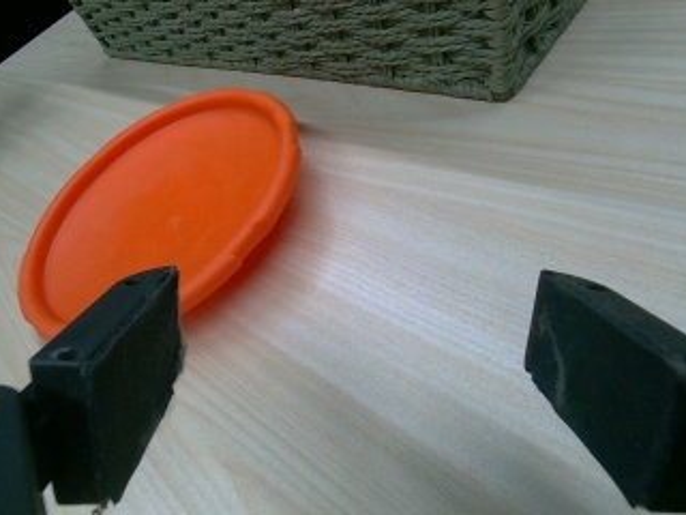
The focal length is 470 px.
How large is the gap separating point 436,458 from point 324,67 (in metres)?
0.207

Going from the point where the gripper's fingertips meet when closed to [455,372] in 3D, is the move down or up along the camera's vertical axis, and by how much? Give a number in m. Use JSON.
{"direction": "down", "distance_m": 0.028}

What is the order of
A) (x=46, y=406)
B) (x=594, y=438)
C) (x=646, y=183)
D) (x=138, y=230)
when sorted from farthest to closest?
(x=138, y=230)
(x=646, y=183)
(x=594, y=438)
(x=46, y=406)

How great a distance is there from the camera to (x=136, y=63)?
38.4 centimetres

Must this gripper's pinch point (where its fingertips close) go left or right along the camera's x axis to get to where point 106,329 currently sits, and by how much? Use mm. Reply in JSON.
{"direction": "left", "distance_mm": 36}

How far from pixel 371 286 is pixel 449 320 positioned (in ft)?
0.101

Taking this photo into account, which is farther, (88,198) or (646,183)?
(88,198)

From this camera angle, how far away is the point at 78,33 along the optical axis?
506 mm

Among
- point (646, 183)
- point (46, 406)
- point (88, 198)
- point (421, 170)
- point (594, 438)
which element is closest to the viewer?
point (46, 406)

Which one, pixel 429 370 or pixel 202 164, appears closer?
pixel 429 370

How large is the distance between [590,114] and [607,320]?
0.140 meters

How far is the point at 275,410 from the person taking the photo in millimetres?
151

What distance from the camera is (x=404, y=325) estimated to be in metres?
0.157

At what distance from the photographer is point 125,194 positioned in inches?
9.57

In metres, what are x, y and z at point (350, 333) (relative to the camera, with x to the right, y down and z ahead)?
(0.002, 0.026, 0.161)

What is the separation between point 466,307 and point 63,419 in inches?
4.78

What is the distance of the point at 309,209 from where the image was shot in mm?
205

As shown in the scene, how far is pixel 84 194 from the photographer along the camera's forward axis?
0.821 feet

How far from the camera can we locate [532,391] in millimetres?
132

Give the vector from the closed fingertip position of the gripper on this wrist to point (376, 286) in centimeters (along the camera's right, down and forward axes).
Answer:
(1.1, 0.4, 5.7)

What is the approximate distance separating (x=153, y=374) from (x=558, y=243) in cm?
13.3

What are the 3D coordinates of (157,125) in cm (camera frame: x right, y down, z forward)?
(-10.5, -7.4, 25.5)

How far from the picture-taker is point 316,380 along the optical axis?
6.06 inches

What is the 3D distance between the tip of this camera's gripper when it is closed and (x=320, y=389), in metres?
0.053

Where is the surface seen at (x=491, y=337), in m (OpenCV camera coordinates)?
(0.045, 0.024, 0.145)

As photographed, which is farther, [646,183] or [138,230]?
[138,230]

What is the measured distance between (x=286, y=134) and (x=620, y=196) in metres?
0.125
